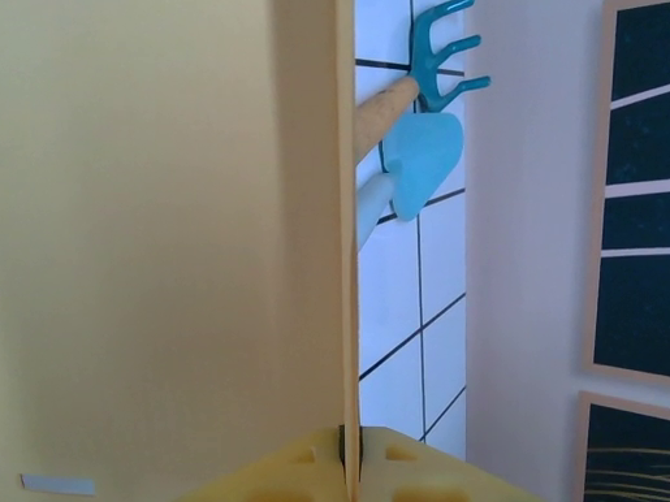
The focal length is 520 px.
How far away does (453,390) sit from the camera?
48.8 cm

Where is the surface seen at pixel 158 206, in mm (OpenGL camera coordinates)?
(-51, 13, -150)

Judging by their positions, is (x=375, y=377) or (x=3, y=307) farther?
(x=375, y=377)

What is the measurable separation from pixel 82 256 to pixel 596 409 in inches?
19.37

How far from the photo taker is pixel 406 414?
40.6 centimetres

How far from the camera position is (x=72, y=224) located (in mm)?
156

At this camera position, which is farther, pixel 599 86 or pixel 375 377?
pixel 599 86

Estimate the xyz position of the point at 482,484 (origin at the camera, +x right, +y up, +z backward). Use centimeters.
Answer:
(2.0, -3.2, -6.8)

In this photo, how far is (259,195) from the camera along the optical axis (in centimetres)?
14.6

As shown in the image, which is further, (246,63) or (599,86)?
(599,86)

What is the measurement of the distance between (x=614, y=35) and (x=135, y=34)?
15.89 inches

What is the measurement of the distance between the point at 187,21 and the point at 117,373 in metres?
0.108

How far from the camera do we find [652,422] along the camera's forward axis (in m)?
0.462

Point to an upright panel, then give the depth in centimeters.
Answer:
(121,213), 15.2 centimeters

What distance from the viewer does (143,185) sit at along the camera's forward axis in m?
0.150

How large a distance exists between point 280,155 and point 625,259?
0.405 metres

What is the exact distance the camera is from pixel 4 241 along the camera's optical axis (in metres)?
0.159

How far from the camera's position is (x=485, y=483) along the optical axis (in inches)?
2.66
